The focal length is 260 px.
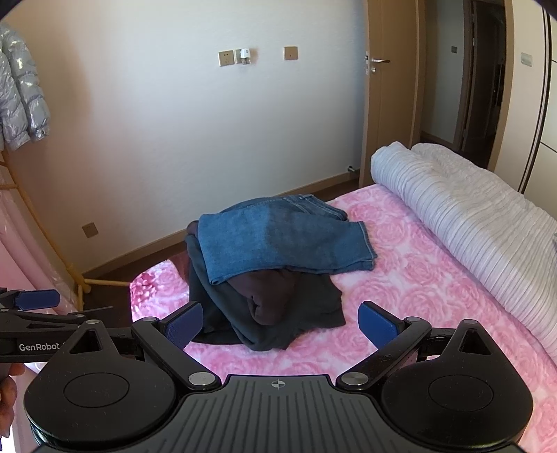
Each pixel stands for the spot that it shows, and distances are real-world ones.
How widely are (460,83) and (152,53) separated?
1745 mm

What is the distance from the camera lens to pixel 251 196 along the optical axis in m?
1.362

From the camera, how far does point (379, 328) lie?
0.104 meters

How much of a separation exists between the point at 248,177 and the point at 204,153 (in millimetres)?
272

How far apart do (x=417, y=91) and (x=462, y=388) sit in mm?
1582

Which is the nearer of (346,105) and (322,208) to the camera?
(322,208)

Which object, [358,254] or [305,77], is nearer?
[358,254]

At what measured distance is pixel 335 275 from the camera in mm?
559

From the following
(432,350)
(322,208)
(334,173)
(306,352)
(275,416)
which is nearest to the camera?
(275,416)

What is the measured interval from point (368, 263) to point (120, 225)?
1149 mm

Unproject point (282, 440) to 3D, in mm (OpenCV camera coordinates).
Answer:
(0, 37, 38)

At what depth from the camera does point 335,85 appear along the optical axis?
1152mm

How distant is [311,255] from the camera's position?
57.1cm

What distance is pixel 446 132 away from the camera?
1462 millimetres

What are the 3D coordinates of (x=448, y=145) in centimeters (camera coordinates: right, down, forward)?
(120.7, -69.3, 150.7)

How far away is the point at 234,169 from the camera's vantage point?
4.038ft

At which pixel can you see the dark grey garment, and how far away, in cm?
(313, 305), 50.2 cm

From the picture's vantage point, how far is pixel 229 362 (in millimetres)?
448
